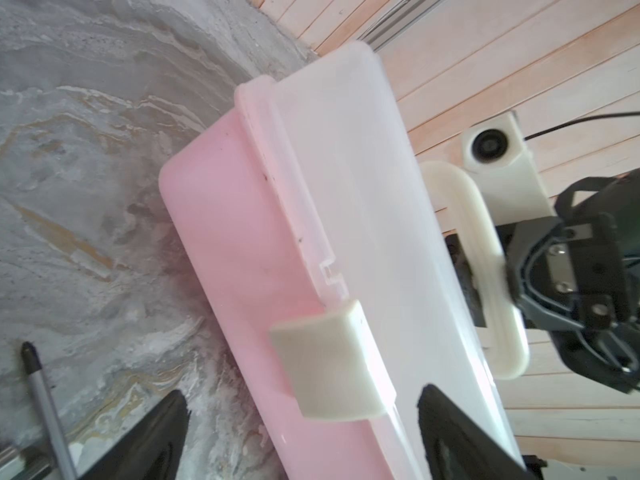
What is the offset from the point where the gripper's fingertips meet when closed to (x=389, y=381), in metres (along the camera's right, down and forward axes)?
(0.040, 0.009, 0.036)

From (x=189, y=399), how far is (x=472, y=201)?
197 mm

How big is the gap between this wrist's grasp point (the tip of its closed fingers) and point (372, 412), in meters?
0.046

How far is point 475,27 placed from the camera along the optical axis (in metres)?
0.579

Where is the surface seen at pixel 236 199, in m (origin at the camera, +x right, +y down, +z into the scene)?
(-0.042, -0.018, 0.131)

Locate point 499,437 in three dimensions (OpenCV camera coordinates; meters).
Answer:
(0.088, 0.091, 0.135)

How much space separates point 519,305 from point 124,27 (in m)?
0.317

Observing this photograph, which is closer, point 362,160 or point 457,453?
point 457,453

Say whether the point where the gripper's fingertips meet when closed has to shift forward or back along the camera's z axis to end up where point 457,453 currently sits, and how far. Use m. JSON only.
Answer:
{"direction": "back", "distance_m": 0.020}

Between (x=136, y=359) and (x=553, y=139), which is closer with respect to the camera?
(x=136, y=359)

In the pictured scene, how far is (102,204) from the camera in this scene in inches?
5.94

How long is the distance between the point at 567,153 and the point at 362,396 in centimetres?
67.1

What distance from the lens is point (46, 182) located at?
13.2 centimetres

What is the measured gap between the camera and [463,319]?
0.132 metres

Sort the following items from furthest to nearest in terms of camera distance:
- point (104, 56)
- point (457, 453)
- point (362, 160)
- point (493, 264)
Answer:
1. point (104, 56)
2. point (493, 264)
3. point (362, 160)
4. point (457, 453)

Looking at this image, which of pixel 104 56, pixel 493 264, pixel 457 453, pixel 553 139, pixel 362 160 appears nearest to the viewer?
pixel 457 453

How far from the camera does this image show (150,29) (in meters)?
0.220

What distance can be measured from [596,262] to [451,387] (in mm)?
132

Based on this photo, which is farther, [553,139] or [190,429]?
[553,139]

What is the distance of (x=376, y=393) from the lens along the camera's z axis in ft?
0.392

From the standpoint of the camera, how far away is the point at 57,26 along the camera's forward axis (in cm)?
16.0

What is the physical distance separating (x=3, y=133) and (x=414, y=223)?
20.3 cm

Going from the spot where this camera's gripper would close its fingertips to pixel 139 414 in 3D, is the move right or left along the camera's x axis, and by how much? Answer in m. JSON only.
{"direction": "left", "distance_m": 0.090}

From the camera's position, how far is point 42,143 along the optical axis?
0.135 meters

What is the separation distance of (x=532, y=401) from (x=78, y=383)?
2.800ft

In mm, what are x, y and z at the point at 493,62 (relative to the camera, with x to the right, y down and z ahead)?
(347, -335, 579)

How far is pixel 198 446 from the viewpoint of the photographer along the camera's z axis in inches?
6.12
